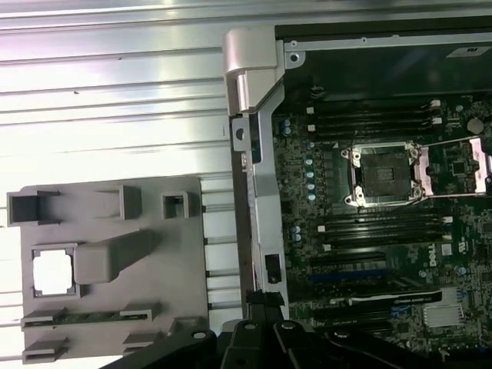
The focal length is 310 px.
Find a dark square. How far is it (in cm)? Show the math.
Position in the image: (385, 171)
Edge pixels: (362, 177), (410, 173)
Size in the image = sqrt((410 - 362)**2 + (177 - 173)**2) = 48 px
Actual size ~ 5.8 cm
Distance = focal length * actual size / size in the image = 310 * 5.8 / 48 = 37.5 cm
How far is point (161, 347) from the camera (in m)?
0.098
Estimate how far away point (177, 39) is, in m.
0.382
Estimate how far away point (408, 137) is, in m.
0.364
